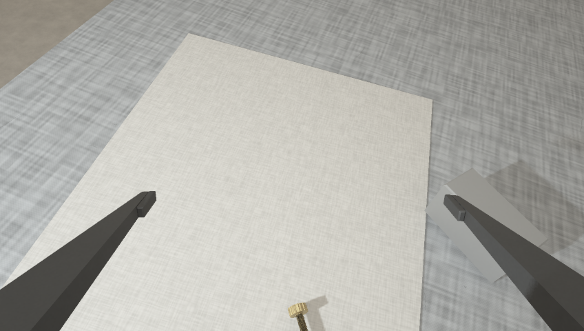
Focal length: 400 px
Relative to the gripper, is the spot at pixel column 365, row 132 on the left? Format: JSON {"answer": false}
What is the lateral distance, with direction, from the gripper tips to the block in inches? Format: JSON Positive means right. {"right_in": 6.5}
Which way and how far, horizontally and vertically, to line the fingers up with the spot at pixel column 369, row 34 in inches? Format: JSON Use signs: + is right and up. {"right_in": 4.2, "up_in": 1.6}
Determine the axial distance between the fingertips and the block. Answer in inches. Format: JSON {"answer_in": 6.4}
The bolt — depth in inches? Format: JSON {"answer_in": 11.6}
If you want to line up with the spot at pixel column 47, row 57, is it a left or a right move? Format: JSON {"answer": "left"}
